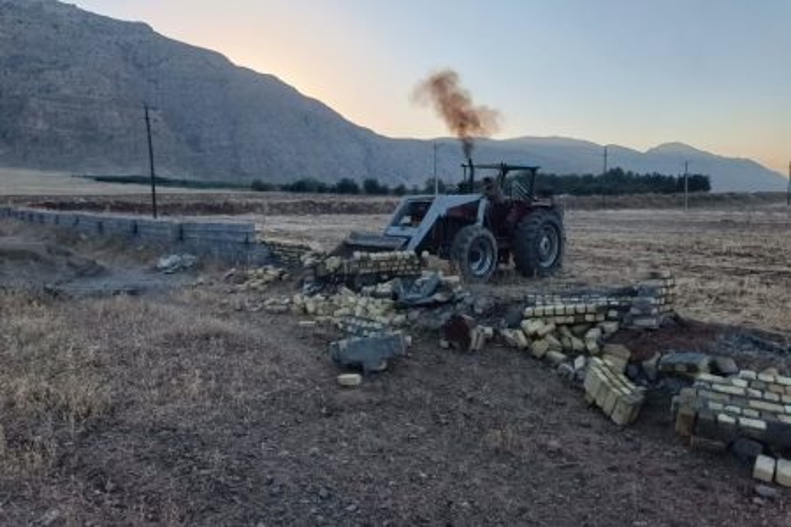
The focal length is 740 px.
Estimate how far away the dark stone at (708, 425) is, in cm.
512.5
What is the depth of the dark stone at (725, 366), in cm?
584.4
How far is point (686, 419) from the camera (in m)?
5.250
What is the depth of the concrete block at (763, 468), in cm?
472.3
